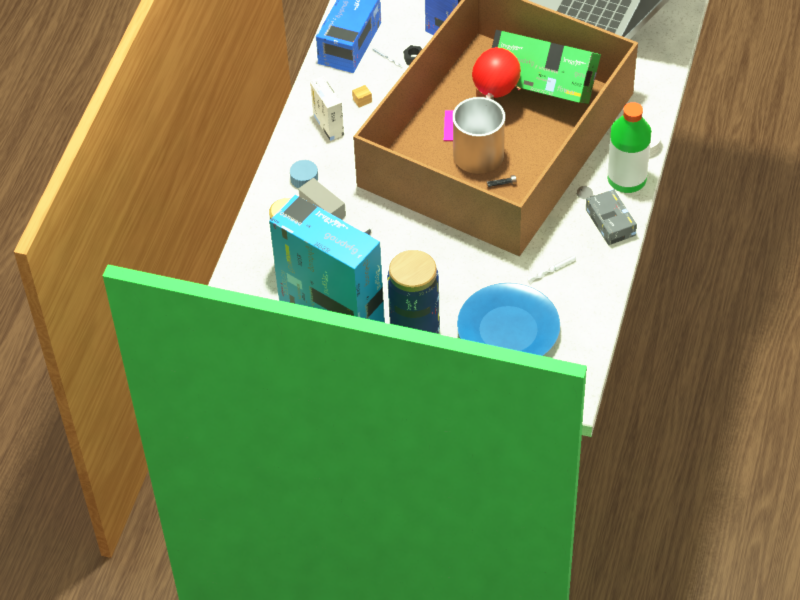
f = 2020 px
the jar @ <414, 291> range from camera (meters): 2.96
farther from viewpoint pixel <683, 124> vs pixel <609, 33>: pixel <683, 124>
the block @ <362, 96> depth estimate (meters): 3.36
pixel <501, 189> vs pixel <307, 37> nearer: pixel <501, 189>
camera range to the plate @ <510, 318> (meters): 3.09
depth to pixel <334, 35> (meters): 3.38
